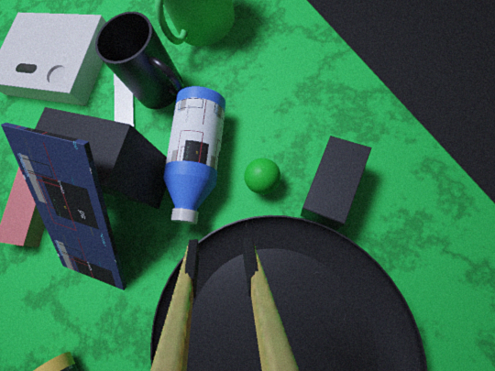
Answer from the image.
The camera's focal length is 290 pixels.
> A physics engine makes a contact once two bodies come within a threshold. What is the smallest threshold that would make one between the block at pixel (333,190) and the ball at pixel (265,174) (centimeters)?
Roughly 3.4 cm
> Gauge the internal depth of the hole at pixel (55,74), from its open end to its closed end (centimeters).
Roughly 0.5 cm
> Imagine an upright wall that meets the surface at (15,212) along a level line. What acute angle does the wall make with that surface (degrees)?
Roughly 90 degrees
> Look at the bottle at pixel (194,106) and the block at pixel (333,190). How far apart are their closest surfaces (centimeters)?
Roughly 10.2 cm
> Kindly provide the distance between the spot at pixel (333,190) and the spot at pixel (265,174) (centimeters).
Roughly 7.2 cm
